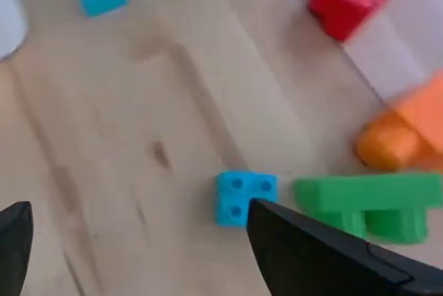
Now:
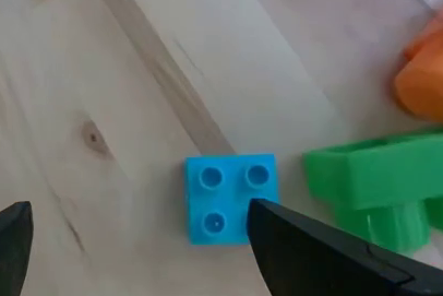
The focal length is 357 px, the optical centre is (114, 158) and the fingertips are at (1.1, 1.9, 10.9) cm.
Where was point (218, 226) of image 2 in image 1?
[238, 213]
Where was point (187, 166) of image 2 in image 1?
[220, 177]
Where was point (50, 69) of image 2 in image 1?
[135, 106]
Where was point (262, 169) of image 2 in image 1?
[268, 183]
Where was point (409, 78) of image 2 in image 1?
[366, 141]
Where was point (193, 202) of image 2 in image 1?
[224, 197]
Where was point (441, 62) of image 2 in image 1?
[386, 135]
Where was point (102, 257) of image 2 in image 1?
[157, 231]
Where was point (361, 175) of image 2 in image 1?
[327, 191]
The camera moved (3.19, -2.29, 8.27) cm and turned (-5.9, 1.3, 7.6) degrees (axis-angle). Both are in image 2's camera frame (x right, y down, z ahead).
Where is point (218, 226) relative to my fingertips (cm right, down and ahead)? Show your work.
Same point in image 1: (238, 213)
Lens distortion: small
With the camera's turn undone = (238, 213) rotated by (5.9, -1.3, -7.6) degrees = (232, 160)
Disparity in y = 160 - 226 = -66 px
Pixels from centre = 160 - 158 = 2 px
Depth = (focal length * move down - pixels from centre * move ahead) / disparity = (357 * (-2.29) - 2 * 8.27) / (-66) = (-817.53 - 16.54) / (-66) = -834.07 / (-66) = 12.6 cm
Right of the camera = (x - centre x) * depth / focal length = (218 - 114) * 12.6 / 357 = 3.7 cm
Down from the camera = (y - centre y) * depth / focal length = (226 - 158) * 12.6 / 357 = 2.4 cm
Offset = (right, down, depth) - fingertips = (3.7, 2.4, 12.6) - (1.1, 1.9, 10.9) = (2.6, 0.5, 1.7) cm
Is that point where the fingertips would close? maybe
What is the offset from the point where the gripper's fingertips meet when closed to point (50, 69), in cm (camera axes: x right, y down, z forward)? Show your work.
Same point in image 1: (135, 106)
Lens distortion: small
With the camera's turn undone = (135, 106) rotated by (5.9, -1.3, -7.6) degrees = (118, 66)
Disparity in x = 118 - 50 = 68 px
Pixels from centre = 118 - 114 = 4 px
Depth = (focal length * move right - pixels from centre * move ahead) / disparity = (357 * 3.19 - 4 * 8.27) / 68 = (1138.83 - 33.08) / 68 = 1105.75 / 68 = 16.3 cm
Right of the camera = (x - centre x) * depth / focal length = (50 - 114) * 16.3 / 357 = -2.9 cm
Down from the camera = (y - centre y) * depth / focal length = (69 - 158) * 16.3 / 357 = -4.1 cm
Offset = (right, down, depth) - fingertips = (-2.9, -4.1, 16.3) - (1.1, 1.9, 10.9) = (-4.0, -6.0, 5.4) cm
Is that point where the fingertips would close? no
